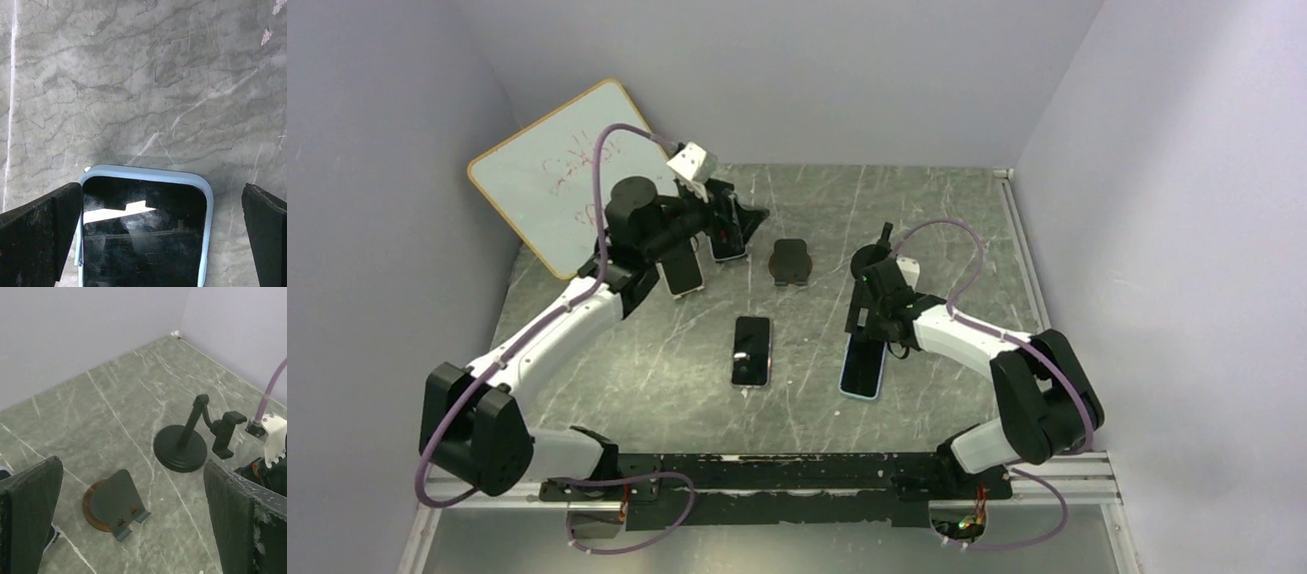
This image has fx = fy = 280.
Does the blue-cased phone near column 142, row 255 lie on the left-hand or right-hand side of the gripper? Left
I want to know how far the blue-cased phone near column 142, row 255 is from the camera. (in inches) 6.5 inches
